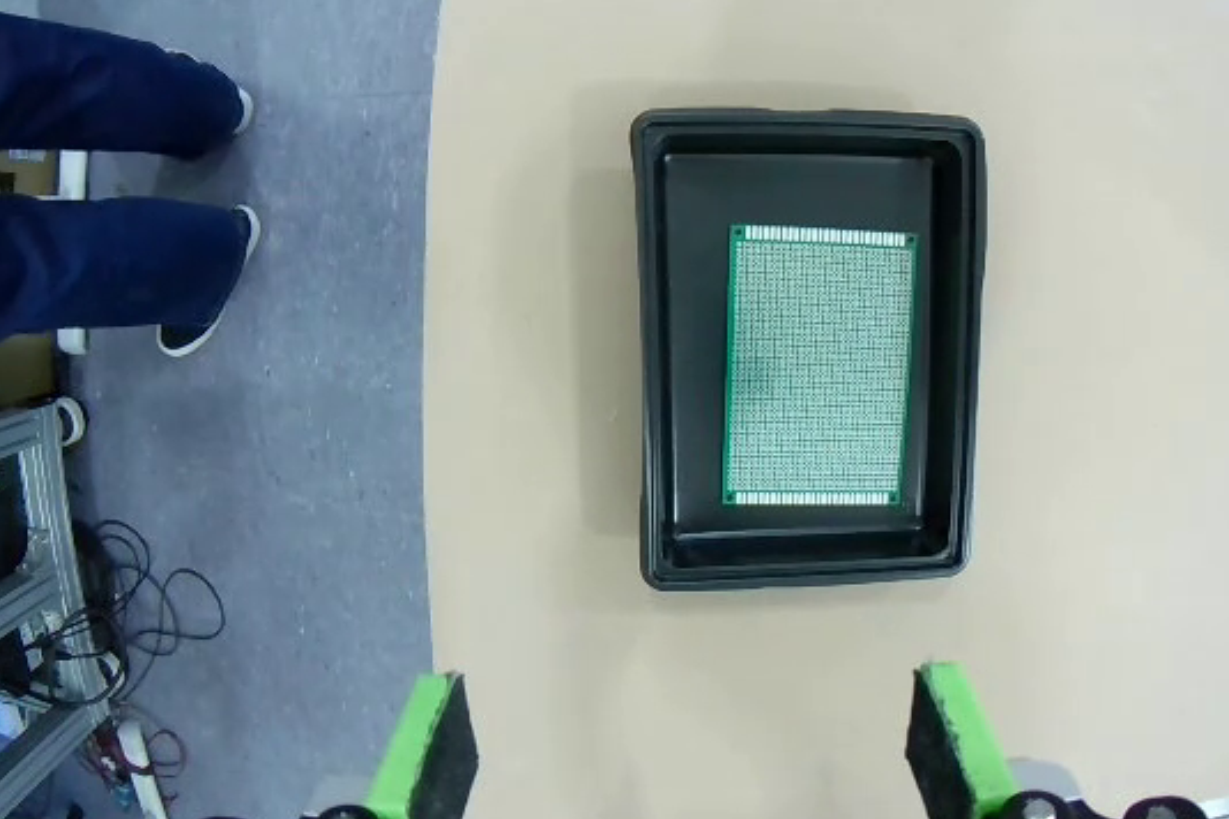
Not the length, the width: how wide is the black tray?
roughly 13.3 cm
Is the width of the green board located at [820, 300] above 10 cm?
no
Is the green board located at [820, 300] bigger than the black tray, or the other way around?
the black tray
Camera-to-green board located at [820, 300] range?
roughly 34.2 cm
